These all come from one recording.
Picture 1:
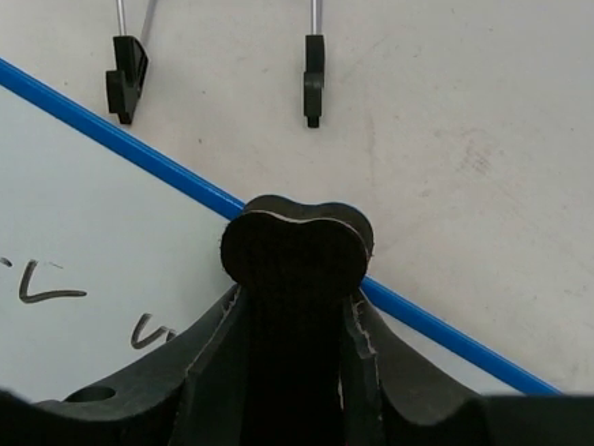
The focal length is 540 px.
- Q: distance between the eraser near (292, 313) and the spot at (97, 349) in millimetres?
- roughly 69 mm
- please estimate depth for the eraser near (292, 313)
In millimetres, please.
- Around 137 mm.
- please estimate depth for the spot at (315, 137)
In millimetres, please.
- The camera is 398 mm from the spot at (315, 137).
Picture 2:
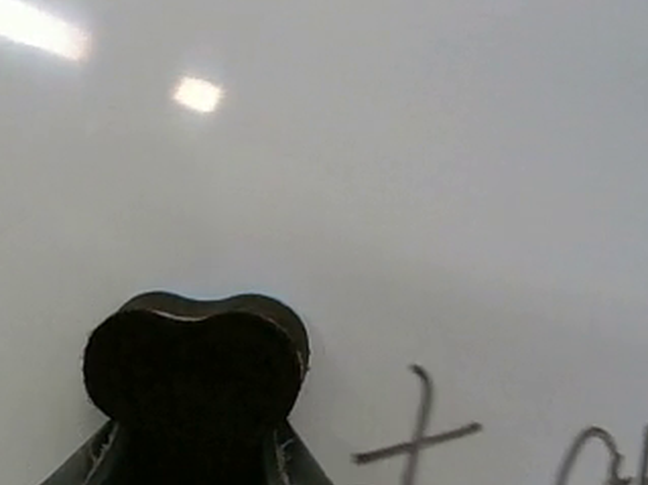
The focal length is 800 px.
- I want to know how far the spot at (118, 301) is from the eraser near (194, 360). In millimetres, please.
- Roughly 27 mm.
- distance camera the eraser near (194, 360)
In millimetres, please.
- Estimated at 130 mm.
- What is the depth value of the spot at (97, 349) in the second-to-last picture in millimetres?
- The spot at (97, 349) in the second-to-last picture sits about 167 mm away.
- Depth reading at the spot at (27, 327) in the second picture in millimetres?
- The depth is 148 mm.
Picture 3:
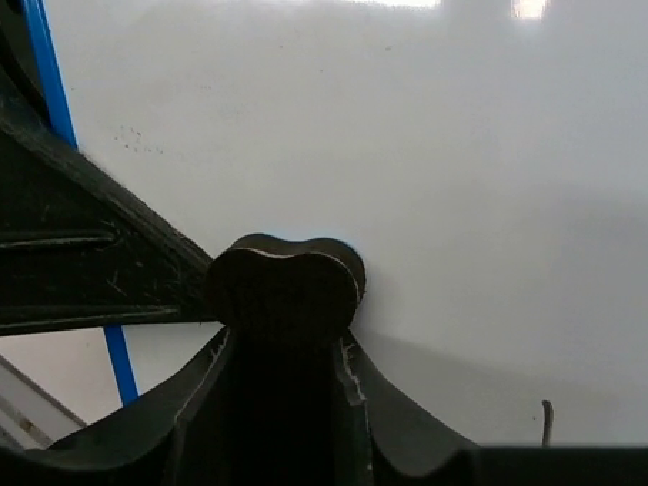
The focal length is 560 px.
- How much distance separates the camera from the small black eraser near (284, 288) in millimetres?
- Maybe 131 mm.
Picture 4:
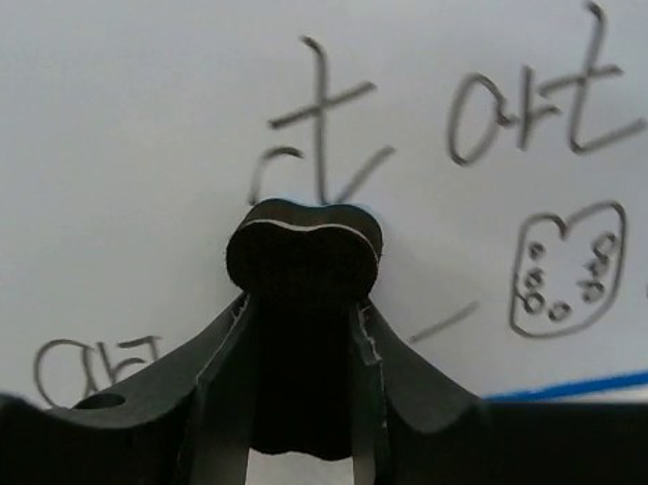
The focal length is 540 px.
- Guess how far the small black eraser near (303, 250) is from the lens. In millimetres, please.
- Its depth is about 132 mm.
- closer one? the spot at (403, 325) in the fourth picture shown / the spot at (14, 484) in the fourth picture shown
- Going with the spot at (14, 484) in the fourth picture shown.
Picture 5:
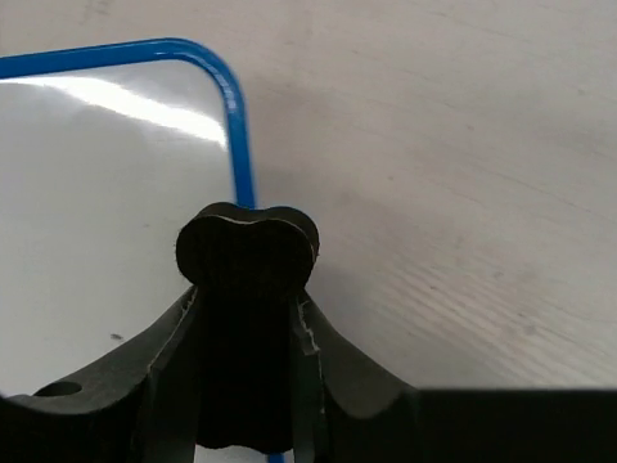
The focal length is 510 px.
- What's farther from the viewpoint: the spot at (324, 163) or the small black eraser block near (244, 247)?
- Probably the spot at (324, 163).
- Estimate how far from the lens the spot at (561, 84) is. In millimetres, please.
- Estimated at 211 mm.
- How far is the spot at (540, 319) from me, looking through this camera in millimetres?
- Depth: 192 mm.
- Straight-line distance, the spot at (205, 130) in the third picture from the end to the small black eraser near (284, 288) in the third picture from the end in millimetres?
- About 47 mm apart.
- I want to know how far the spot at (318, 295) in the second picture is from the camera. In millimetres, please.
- Around 155 mm.
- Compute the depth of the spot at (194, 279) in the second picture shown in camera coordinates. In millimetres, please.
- Around 151 mm.
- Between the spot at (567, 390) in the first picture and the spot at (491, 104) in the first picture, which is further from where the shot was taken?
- The spot at (491, 104) in the first picture is deeper.
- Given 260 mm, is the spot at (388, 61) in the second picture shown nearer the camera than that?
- yes
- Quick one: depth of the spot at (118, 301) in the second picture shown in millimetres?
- Depth: 149 mm.
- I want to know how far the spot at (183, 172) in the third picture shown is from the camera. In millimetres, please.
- Its depth is about 147 mm.
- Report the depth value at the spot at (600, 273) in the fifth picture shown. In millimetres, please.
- It's 191 mm away.
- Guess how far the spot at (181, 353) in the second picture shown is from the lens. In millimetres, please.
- The camera is 130 mm from the spot at (181, 353) in the second picture shown.
